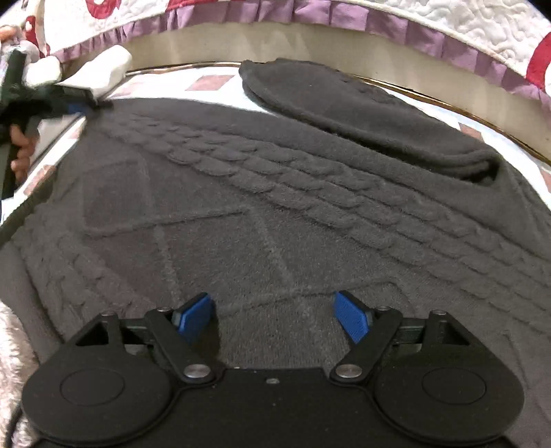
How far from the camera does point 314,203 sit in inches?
7.44

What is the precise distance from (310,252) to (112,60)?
57.8 cm

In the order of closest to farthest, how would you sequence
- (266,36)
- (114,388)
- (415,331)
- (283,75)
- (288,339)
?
(114,388)
(415,331)
(288,339)
(283,75)
(266,36)

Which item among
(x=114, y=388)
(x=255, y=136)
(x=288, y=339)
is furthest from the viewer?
(x=255, y=136)

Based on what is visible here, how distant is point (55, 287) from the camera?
15.8cm

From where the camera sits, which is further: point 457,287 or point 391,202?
point 391,202

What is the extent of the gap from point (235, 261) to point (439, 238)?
0.495 ft

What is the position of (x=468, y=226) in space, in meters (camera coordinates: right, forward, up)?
(0.163, 0.167, 0.010)

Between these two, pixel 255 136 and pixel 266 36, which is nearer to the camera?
pixel 255 136

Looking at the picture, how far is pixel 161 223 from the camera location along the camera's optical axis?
0.189 meters

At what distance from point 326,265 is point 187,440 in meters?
0.138

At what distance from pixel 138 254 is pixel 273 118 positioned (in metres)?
0.193

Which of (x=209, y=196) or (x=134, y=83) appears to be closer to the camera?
(x=209, y=196)

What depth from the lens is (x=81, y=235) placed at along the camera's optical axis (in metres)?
0.188

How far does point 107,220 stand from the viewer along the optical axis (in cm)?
19.6

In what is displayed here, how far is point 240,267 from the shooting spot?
0.539 ft

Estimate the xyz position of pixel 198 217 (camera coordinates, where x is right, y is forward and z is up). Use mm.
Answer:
(-56, 190, 16)

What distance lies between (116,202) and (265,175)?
0.142m

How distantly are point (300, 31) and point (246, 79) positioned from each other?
14.7 cm

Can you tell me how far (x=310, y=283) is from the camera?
15.6cm

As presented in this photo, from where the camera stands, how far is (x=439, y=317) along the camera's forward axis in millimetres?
80

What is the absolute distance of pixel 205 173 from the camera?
0.216m

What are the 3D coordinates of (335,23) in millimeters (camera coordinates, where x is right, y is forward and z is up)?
(100, 286, 337)
